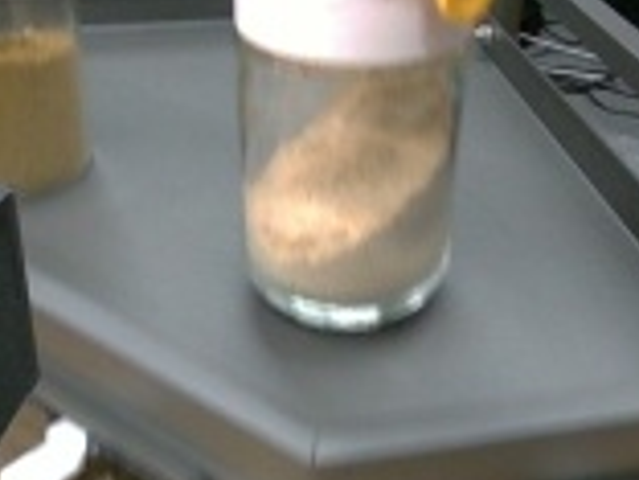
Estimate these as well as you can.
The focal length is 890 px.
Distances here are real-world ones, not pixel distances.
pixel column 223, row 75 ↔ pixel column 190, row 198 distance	9.4 cm
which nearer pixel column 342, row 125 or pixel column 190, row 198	pixel column 342, row 125
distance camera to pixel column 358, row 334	25.6 cm
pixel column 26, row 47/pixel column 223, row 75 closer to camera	pixel column 26, row 47
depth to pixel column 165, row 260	28.2 cm
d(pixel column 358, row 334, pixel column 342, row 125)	6.6 cm
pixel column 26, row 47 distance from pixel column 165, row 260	8.0 cm
